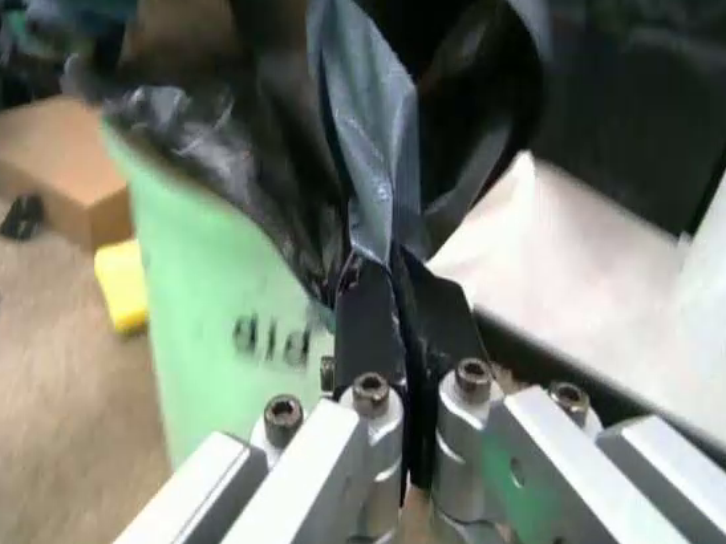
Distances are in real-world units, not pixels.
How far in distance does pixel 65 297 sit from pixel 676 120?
653 millimetres

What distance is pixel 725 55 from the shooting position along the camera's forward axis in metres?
0.340

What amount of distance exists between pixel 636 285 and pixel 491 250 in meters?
0.151

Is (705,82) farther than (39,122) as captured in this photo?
No

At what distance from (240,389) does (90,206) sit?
468 mm

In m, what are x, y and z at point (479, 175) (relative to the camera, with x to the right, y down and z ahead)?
(0.038, -0.024, 0.145)

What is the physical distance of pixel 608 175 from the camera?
41.5cm

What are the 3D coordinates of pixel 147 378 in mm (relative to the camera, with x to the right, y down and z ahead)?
(-232, 86, 455)

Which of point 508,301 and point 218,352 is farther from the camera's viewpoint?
point 508,301

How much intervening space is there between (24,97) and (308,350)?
2.766 ft

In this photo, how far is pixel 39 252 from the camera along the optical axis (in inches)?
21.92

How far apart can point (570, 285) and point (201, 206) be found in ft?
1.443

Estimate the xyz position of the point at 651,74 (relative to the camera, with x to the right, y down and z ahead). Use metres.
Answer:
(0.244, -0.125, 0.374)

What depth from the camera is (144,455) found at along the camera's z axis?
39.5 centimetres

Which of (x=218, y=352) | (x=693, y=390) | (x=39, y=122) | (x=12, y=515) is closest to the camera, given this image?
(x=218, y=352)

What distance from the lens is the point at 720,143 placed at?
0.353m

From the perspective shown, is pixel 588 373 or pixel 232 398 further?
pixel 588 373

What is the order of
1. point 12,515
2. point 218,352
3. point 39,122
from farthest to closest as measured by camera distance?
point 39,122
point 12,515
point 218,352

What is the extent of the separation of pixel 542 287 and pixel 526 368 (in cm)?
8.4

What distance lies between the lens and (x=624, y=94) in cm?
39.0

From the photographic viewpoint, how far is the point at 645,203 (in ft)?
1.301

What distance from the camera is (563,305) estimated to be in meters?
0.507

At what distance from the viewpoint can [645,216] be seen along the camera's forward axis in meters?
0.399
